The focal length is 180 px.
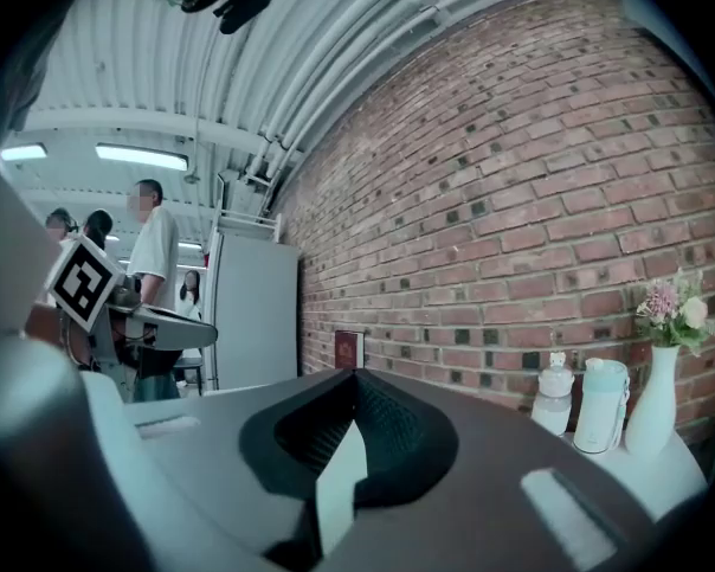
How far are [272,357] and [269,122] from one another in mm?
2131

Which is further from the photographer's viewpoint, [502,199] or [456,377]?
[456,377]

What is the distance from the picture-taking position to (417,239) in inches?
22.43

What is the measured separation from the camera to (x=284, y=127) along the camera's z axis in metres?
1.19

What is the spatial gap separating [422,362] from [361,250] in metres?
0.51

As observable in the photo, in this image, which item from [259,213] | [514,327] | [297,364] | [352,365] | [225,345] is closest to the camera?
[514,327]

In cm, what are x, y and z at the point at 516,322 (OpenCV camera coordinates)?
(37.8, 9.0, 34.0)

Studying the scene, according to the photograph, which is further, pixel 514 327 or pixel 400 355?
pixel 400 355

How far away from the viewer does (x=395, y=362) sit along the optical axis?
0.60 m

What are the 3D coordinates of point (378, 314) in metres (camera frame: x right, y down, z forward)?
(0.080, 0.110, 0.680)

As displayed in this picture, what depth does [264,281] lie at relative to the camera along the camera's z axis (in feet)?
3.30

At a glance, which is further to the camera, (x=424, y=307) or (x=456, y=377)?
(x=424, y=307)

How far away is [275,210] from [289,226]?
83.9cm

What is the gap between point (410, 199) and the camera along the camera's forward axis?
23.35 inches

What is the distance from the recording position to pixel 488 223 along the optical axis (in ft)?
1.31

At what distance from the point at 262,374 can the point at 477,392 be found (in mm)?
1060

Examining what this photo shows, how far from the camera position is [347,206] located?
88.5cm

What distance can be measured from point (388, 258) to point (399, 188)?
27.9cm

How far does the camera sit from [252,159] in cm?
172.8

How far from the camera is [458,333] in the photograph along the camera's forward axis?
0.45 meters

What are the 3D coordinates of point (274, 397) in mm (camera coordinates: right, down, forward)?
(-37, 50, 68)

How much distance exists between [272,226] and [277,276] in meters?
0.84

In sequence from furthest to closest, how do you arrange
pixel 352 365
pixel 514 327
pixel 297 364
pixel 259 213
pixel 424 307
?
pixel 259 213, pixel 297 364, pixel 352 365, pixel 424 307, pixel 514 327
